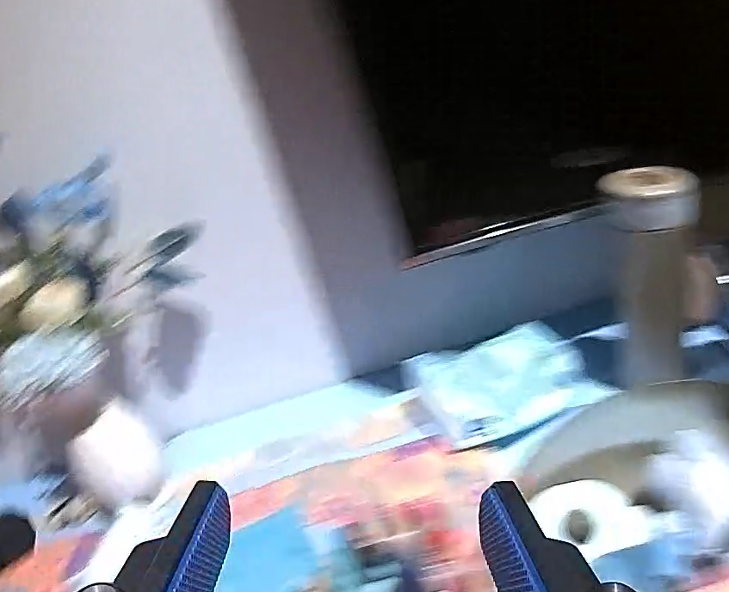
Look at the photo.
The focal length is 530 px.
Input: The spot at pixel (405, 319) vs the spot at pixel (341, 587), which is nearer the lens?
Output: spot at pixel (341, 587)
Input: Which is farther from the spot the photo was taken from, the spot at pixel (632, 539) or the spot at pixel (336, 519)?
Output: spot at pixel (336, 519)
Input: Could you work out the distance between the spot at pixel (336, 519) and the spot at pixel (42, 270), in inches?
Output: 13.9
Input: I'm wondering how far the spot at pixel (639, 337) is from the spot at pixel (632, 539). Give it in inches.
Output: 8.0
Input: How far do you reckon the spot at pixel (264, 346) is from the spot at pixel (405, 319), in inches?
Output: 6.2
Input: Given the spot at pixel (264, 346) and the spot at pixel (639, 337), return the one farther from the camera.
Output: spot at pixel (264, 346)
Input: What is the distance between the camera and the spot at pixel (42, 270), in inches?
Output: 17.1
